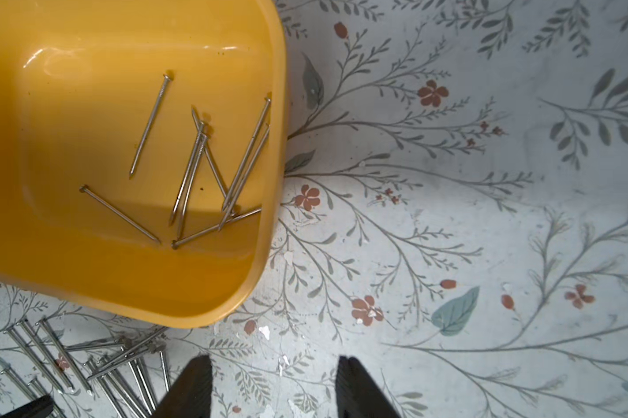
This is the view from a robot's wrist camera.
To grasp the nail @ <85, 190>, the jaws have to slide left.
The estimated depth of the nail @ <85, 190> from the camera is 23 cm.
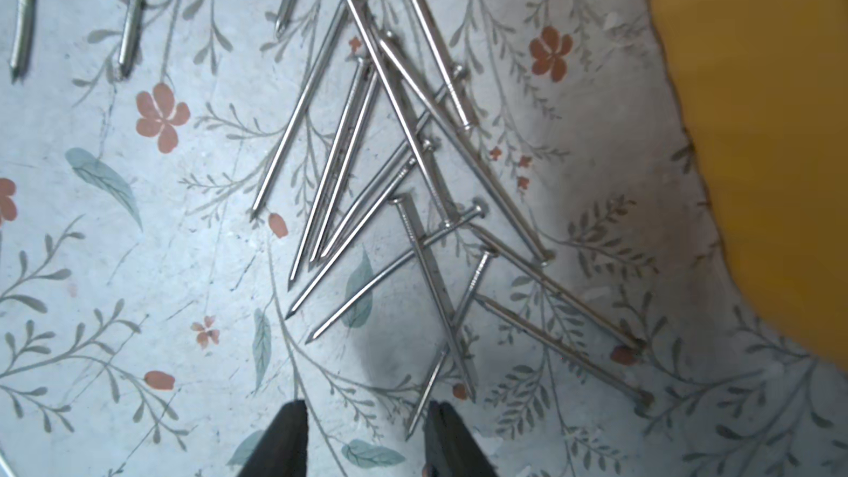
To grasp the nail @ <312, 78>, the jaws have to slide left.
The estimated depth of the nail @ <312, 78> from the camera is 11 cm.
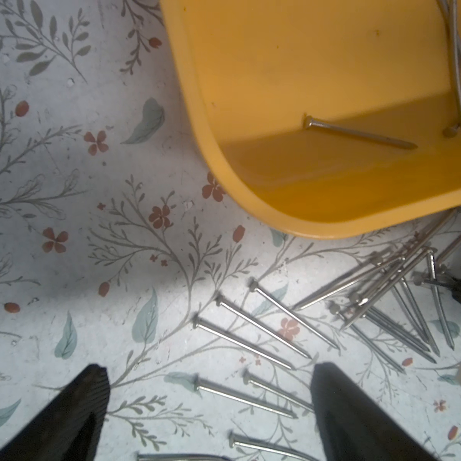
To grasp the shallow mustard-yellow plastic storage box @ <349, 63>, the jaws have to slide right.
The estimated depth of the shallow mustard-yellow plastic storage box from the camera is 15 cm.
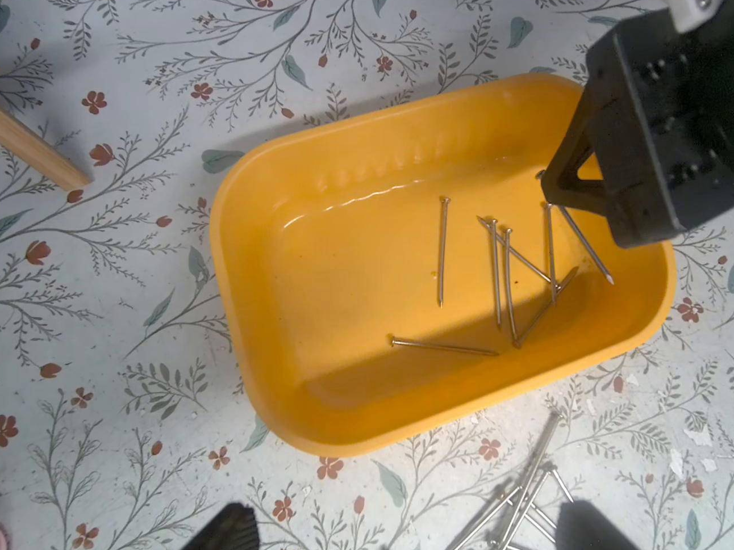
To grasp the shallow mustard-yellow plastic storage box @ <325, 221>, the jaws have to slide left.
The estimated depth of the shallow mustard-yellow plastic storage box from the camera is 27 cm.
